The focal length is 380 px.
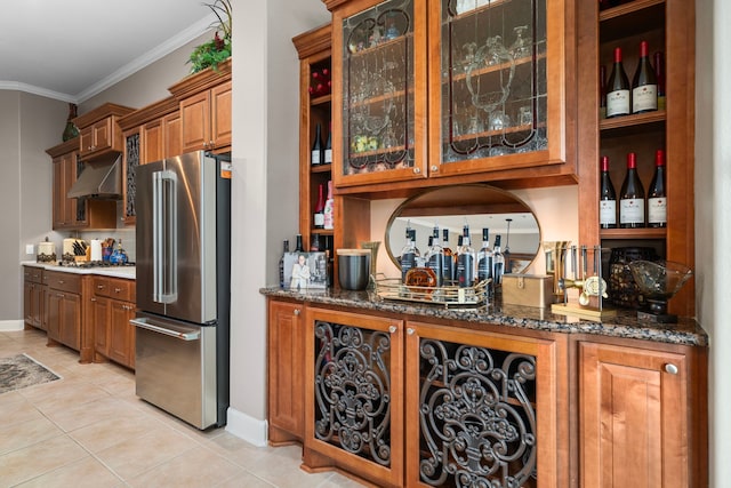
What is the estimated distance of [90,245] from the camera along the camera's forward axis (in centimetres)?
489

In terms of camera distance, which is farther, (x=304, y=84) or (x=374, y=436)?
(x=304, y=84)

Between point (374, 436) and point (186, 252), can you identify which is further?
point (186, 252)

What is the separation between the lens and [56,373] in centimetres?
361

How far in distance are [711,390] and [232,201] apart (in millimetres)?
2427

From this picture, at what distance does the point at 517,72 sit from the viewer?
1.67 m

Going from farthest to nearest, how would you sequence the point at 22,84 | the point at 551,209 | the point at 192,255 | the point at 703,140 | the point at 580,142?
the point at 22,84
the point at 192,255
the point at 551,209
the point at 580,142
the point at 703,140

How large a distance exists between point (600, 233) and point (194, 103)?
316cm

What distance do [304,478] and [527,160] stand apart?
1.90 metres

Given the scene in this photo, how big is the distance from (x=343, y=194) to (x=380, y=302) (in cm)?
79

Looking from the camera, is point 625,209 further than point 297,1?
No

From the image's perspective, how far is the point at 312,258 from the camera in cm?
232

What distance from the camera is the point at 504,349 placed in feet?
4.80

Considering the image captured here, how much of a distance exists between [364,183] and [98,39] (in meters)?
4.07

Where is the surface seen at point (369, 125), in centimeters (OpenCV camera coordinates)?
(2, -65, 212)

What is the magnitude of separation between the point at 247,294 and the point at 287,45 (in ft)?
5.30

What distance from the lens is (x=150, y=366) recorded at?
2.75 m

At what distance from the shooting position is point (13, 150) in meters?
5.40

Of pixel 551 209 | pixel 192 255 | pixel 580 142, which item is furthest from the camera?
pixel 192 255

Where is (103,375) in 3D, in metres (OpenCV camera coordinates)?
(-2.41, 1.21, 3.54)

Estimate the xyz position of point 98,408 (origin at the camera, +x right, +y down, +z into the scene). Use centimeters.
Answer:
(-196, 121, 282)

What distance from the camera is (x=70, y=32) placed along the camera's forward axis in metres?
4.07

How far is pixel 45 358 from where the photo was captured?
13.4 feet
